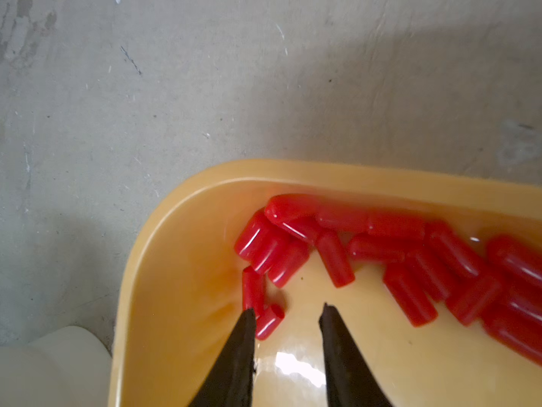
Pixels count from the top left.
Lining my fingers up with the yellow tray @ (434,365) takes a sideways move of 0.061 metres to the right.
